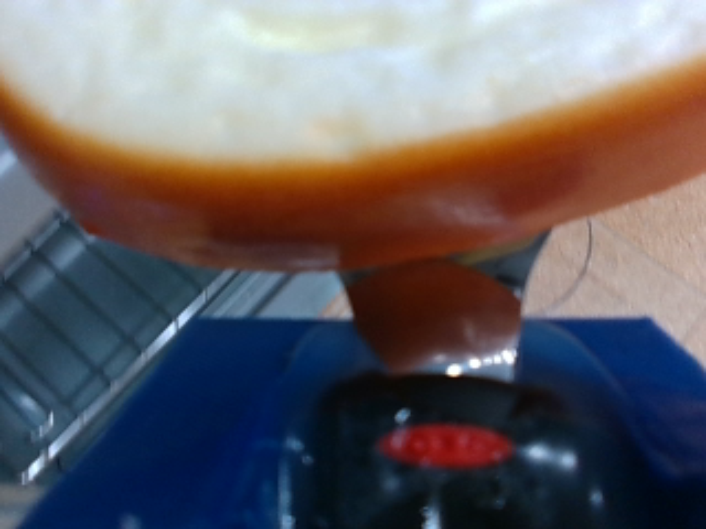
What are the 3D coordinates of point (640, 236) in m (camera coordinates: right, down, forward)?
(0.172, -0.016, 0.422)

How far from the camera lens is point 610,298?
41.2cm

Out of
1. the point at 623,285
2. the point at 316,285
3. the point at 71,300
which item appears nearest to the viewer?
the point at 71,300

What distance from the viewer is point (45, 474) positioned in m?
0.287

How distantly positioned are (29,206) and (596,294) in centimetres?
32.4

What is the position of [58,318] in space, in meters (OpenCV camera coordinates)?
(-0.137, 0.025, 0.304)

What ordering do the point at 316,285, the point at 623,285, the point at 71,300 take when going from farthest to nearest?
the point at 623,285 → the point at 316,285 → the point at 71,300

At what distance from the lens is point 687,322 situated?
0.405 meters

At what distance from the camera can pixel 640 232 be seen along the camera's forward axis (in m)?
0.422

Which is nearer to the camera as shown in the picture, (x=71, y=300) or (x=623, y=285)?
(x=71, y=300)

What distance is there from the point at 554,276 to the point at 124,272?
25.2 centimetres

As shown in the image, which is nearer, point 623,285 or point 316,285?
point 316,285

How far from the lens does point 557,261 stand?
42.1 centimetres

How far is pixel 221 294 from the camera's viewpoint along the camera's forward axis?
0.321 m

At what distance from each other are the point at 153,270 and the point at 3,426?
0.295ft

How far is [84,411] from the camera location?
0.293 metres

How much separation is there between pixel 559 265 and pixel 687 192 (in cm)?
9.4

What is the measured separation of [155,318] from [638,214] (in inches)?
11.71

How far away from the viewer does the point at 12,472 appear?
0.907 ft

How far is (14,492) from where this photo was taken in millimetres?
273

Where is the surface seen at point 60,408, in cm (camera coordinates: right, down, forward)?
(-13.2, 6.3, 29.5)

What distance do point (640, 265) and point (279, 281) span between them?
8.88 inches
